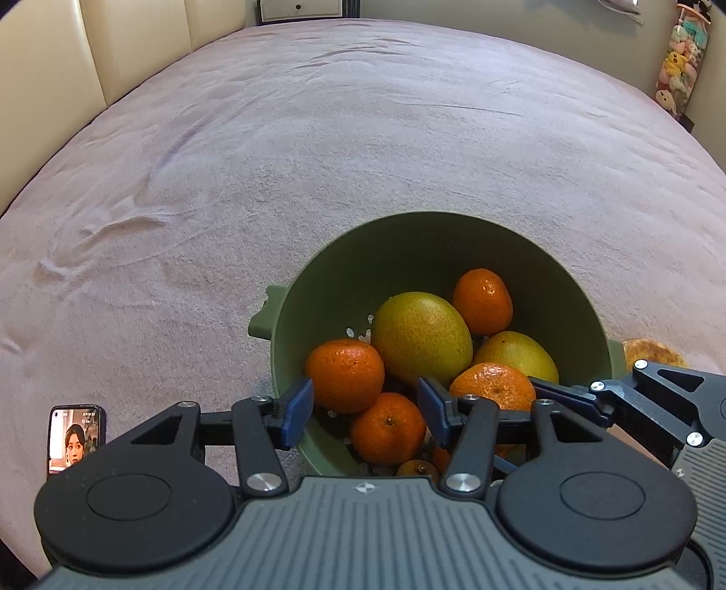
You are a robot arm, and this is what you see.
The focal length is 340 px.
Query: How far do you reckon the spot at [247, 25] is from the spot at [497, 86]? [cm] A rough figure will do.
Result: 149 cm.
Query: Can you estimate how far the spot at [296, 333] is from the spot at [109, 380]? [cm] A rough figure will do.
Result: 19 cm.
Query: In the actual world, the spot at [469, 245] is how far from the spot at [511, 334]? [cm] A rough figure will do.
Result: 7 cm.
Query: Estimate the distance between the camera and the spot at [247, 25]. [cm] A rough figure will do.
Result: 124 cm.
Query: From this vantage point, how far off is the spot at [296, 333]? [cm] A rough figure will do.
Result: 19 cm.
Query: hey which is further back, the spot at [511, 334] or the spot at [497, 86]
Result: The spot at [497, 86].
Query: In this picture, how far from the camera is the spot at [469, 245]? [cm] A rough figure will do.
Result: 23 cm.
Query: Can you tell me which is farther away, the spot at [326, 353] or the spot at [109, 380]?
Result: The spot at [109, 380].
